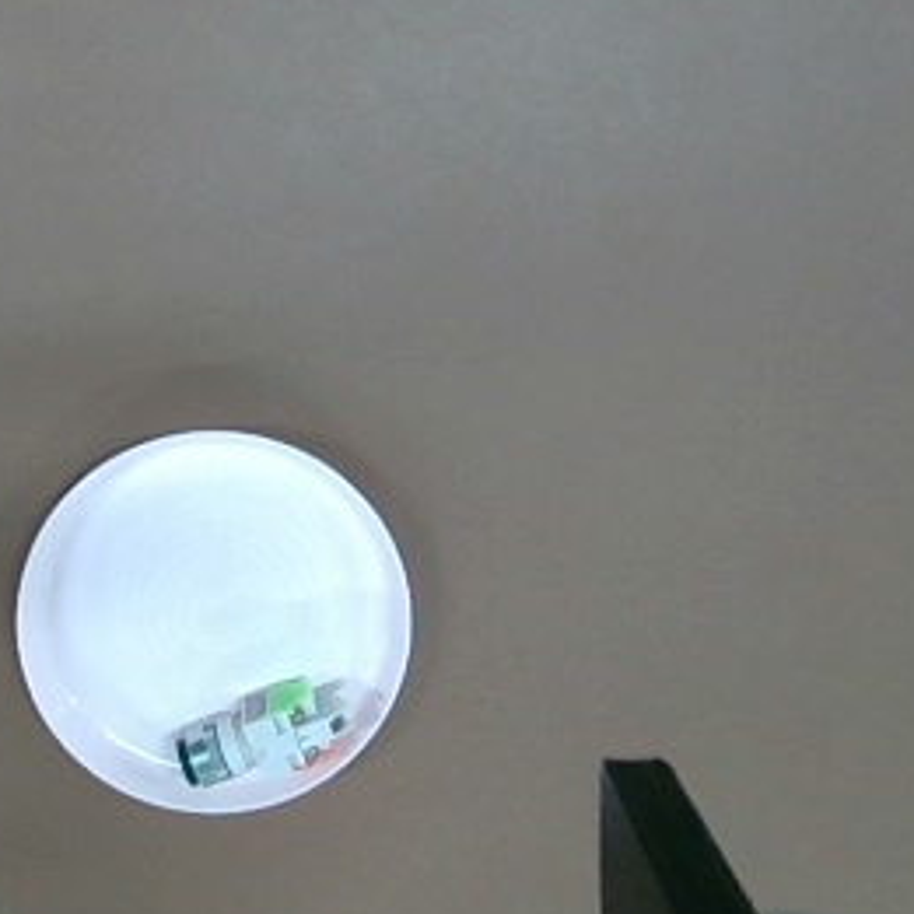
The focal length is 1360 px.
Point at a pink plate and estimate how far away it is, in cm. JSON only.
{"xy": [117, 646], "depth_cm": 64.7}
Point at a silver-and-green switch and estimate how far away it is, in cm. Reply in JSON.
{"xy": [257, 737], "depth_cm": 62.9}
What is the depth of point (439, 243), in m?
0.63
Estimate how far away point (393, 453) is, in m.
0.64
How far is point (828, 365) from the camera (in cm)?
64.3
